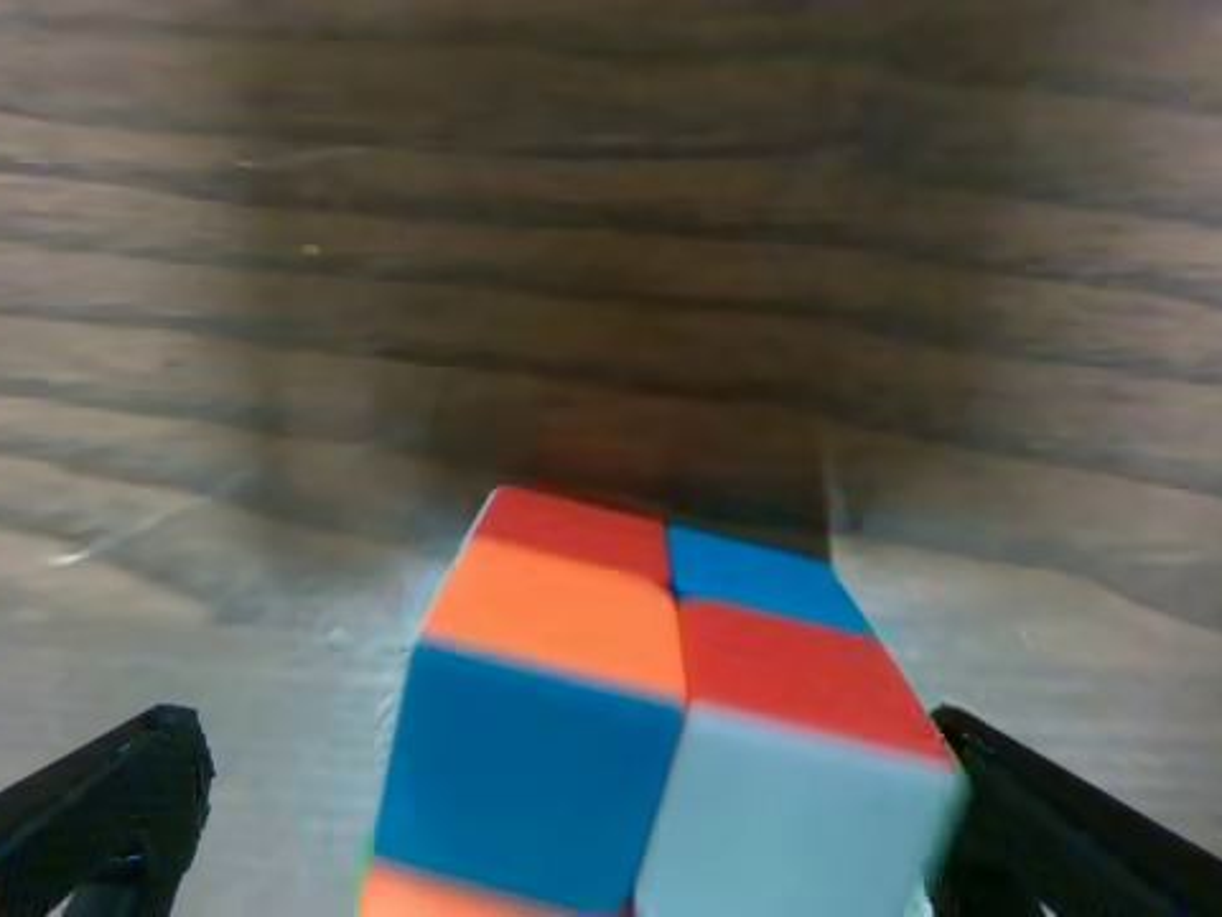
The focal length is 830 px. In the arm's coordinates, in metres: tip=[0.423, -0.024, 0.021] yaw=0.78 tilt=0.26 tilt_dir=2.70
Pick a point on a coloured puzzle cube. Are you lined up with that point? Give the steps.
Coloured puzzle cube: pixel (670, 760)
Where the gripper would land: (534, 753)
Error right in the picture ≈ 0.014 m
Error up in the picture ≈ 0.013 m
Picture right, in the arm's axes = (cos(yaw), sin(yaw)) = (cos(0.78), sin(0.78)) = (0.711, 0.703)
Picture up, in the arm's axes = (-sin(yaw), cos(yaw)) = (-0.703, 0.711)
Move = error right * picture right + error up * picture up = 0.014 * (0.711, 0.703) + 0.013 * (-0.703, 0.711) = (0.001, 0.019) m
Target = tip + move = (0.423, -0.024) + (0.001, 0.019) = (0.424, -0.005) m
Distance to move = sqrt(0.001^2 + 0.019^2) = 0.019 m
Lined up (within 0.02 m)? 0.019 < 0.02, so yes
